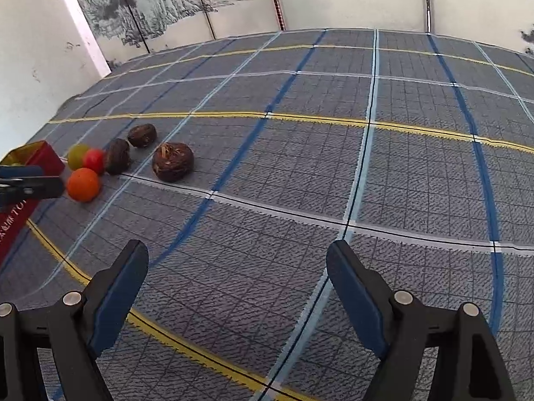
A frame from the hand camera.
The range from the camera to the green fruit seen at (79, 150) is 28.6 cm.
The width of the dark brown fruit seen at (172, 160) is 3.7 cm.
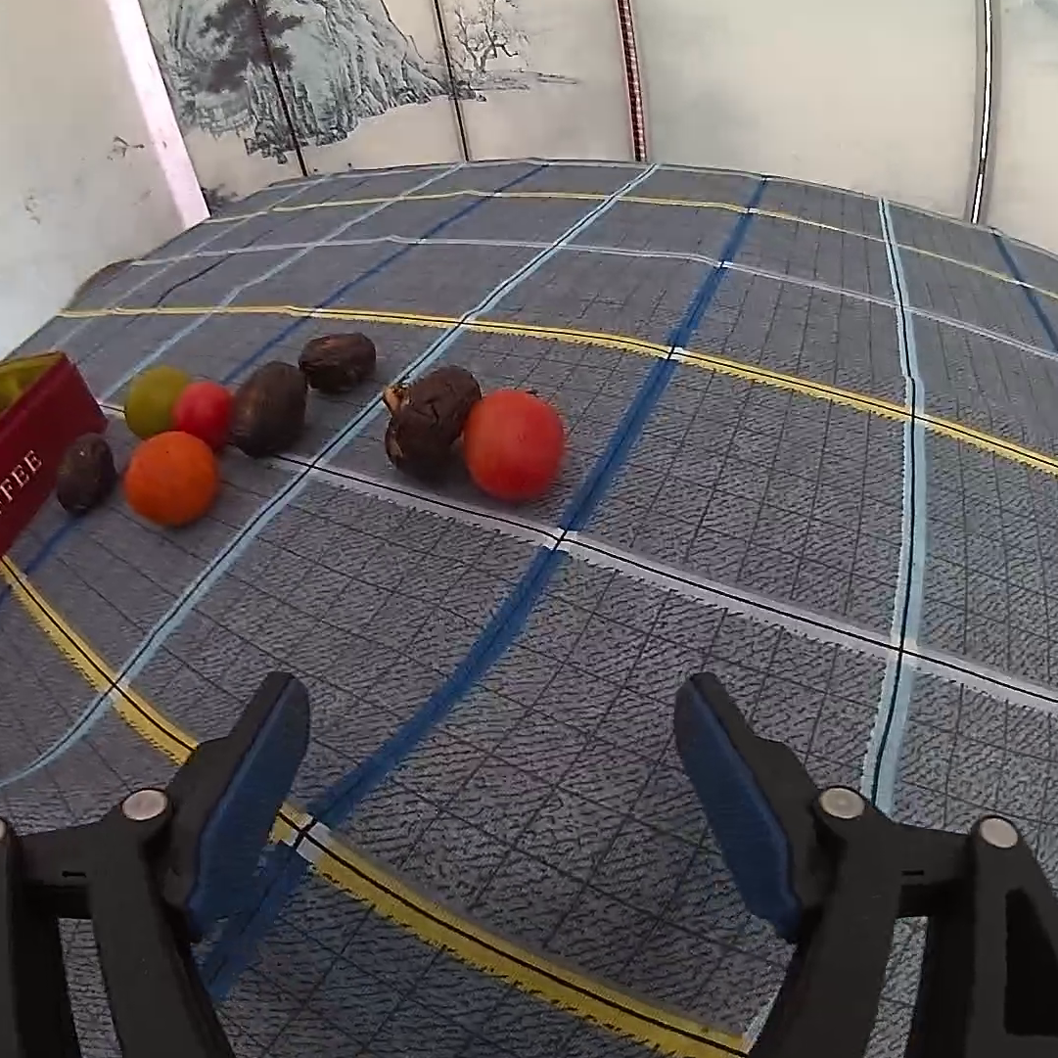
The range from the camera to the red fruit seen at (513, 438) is 17.7 cm.
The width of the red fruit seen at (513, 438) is 3.1 cm.
